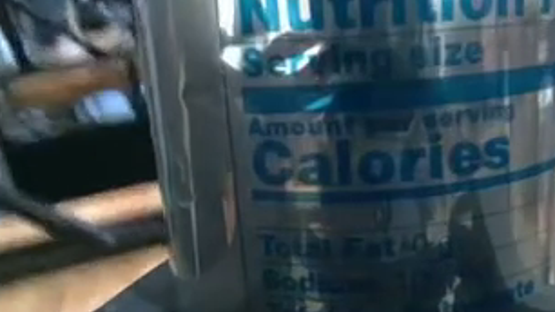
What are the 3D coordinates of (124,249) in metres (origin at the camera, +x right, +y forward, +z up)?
(-0.188, 0.743, -0.116)

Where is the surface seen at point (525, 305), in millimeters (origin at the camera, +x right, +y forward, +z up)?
(27, 63, -17)

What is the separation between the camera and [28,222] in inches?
28.73

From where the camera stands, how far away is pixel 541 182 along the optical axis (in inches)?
2.40

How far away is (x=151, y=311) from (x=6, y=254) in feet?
2.524

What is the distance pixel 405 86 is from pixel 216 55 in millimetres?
18

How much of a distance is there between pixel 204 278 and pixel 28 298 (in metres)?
0.703

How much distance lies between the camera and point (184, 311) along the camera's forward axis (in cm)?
7.2

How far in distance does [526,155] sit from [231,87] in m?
0.031

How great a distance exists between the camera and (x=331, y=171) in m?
0.057

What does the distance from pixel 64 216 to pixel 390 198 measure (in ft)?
2.417

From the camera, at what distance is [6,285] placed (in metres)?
0.732

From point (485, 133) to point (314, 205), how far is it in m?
0.018

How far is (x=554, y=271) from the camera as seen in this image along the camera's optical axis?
65 mm

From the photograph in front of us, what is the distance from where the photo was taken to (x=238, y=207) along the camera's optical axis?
6.1 centimetres

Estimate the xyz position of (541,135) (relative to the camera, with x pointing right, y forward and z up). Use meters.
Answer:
(0.027, 0.059, 0.002)

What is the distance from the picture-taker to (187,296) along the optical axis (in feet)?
0.232

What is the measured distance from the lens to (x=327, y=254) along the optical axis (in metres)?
0.058
